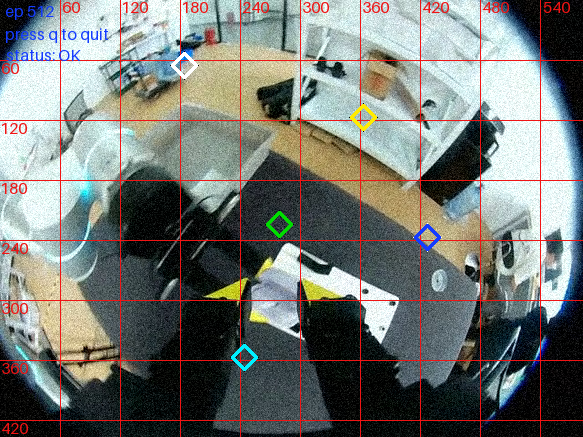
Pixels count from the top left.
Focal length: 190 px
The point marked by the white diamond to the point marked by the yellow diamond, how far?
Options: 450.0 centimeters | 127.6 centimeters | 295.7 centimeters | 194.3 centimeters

295.7 centimeters

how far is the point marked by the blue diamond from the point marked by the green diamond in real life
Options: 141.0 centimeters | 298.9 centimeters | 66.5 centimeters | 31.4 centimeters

141.0 centimeters

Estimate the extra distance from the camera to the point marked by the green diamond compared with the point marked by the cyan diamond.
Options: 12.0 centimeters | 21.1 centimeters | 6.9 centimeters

12.0 centimeters

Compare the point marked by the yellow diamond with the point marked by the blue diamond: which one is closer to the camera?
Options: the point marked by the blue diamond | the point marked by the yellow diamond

the point marked by the blue diamond

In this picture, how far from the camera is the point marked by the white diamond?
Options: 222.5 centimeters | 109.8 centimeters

222.5 centimeters

